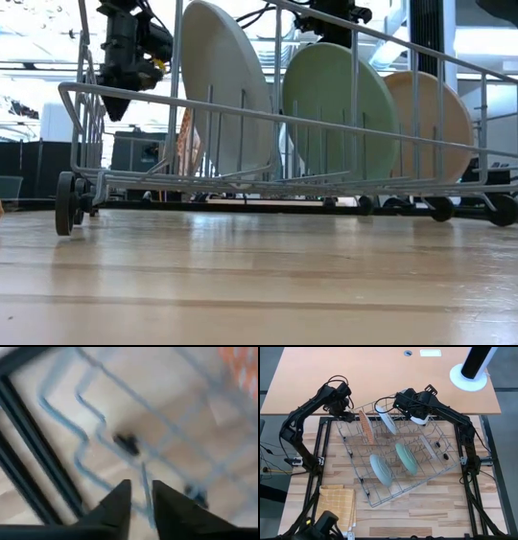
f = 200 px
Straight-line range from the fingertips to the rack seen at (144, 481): 0.19 m.
